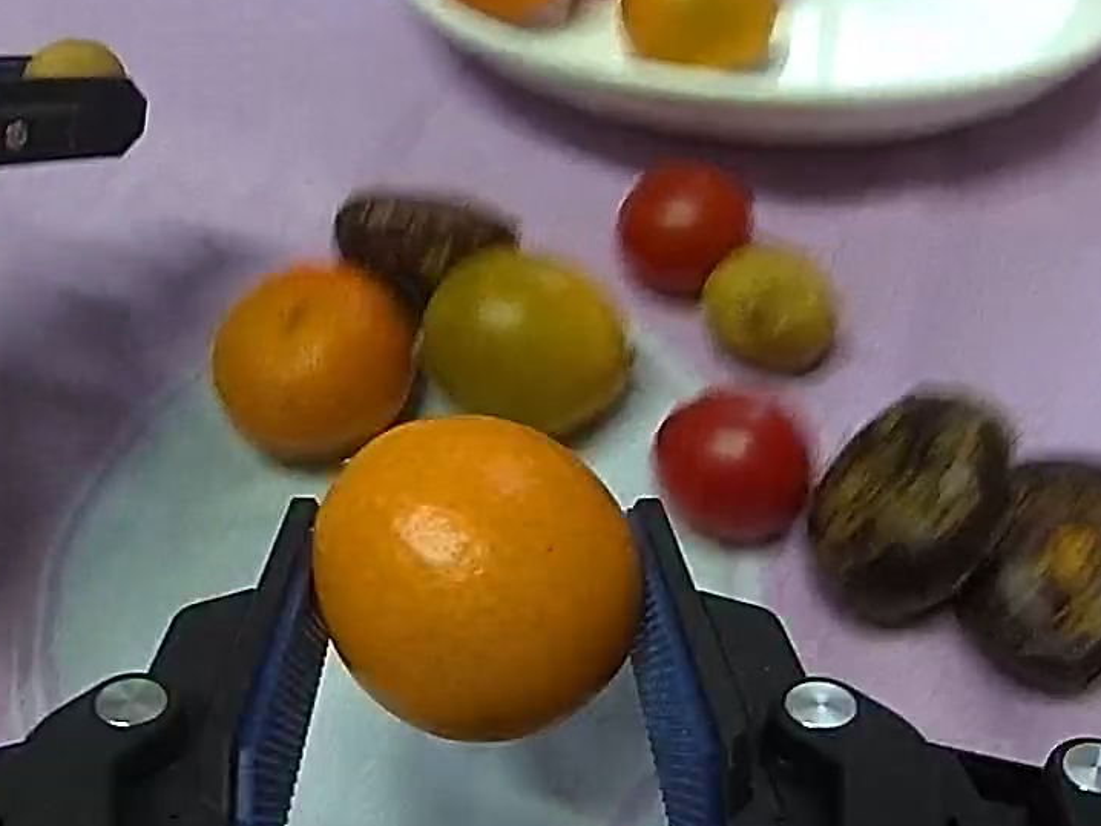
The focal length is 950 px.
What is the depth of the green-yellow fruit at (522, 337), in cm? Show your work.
Real size ≈ 4.4 cm
Opposite edges: (424, 308), (633, 371)
Apparent size = sqrt((633 - 424)^2 + (371 - 308)^2) = 218 px
Distance = focal length * real size / apparent size = 950 * 4.4 / 218 = 19.2 cm
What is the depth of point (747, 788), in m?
0.068
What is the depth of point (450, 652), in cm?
9.5
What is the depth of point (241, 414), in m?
0.192
